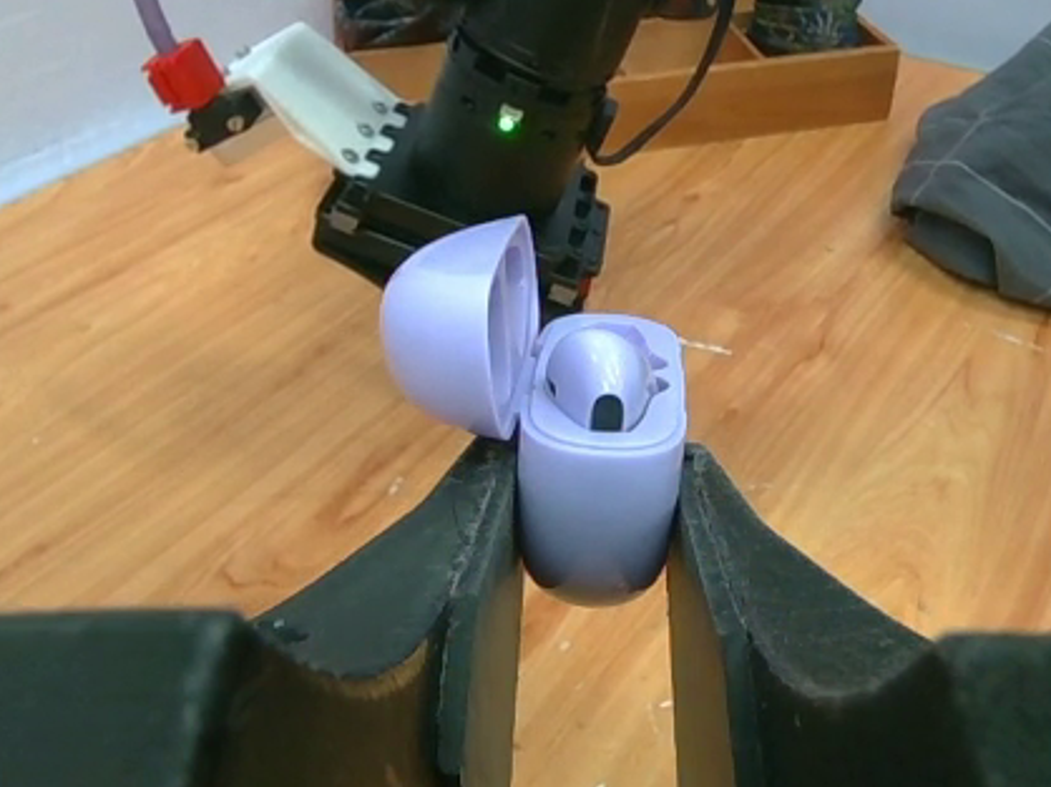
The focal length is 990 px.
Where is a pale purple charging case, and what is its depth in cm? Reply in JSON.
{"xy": [589, 385], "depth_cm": 11.8}
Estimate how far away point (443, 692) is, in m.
0.08
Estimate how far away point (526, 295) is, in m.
0.14
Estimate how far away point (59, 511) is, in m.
0.39
